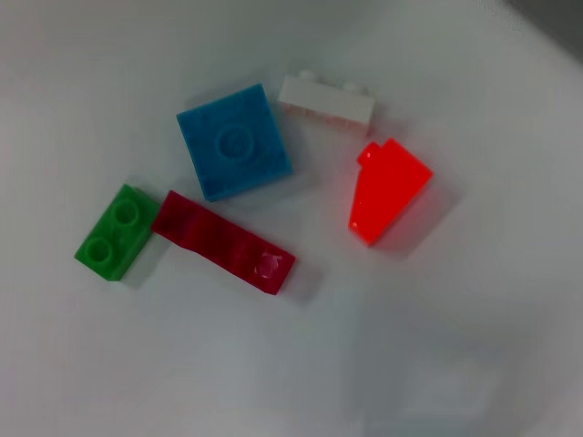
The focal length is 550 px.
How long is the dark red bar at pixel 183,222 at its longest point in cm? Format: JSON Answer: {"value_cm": 5.0}
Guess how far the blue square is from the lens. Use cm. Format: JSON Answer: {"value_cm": 19.1}
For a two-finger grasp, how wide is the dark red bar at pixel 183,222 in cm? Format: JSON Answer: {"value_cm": 1.4}
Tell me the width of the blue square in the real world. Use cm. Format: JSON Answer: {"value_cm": 3.1}
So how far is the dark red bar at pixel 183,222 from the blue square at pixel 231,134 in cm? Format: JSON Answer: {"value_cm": 3.5}
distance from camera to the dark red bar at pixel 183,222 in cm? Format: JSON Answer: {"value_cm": 19.2}
